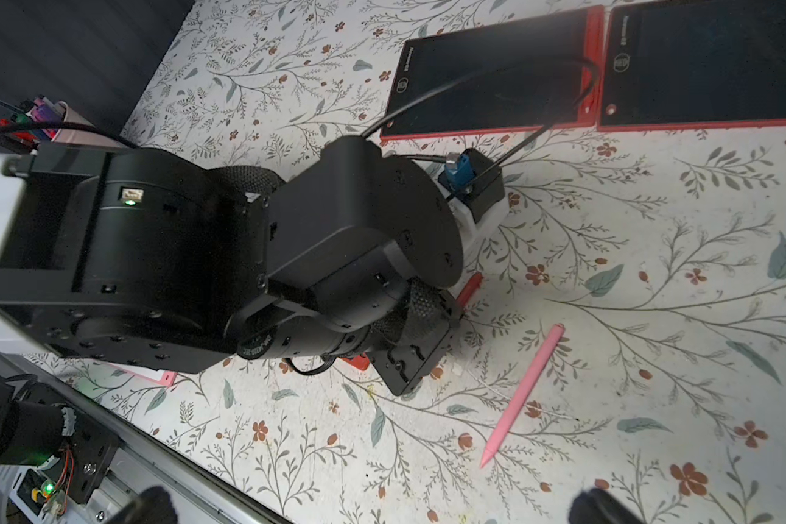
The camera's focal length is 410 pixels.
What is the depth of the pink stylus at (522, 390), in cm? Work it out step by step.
Actual span ≈ 12.1 cm
Opposite edges: (479, 466), (561, 324)
Span in the image = √((561 − 479)² + (466 − 324)²) = 164 px
Distance from the camera = focal length × actual span / span in the image = 410 × 12.1 / 164 = 30.2 cm
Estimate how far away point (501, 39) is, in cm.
45.1
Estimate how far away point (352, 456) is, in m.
0.35
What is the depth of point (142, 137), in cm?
68.5
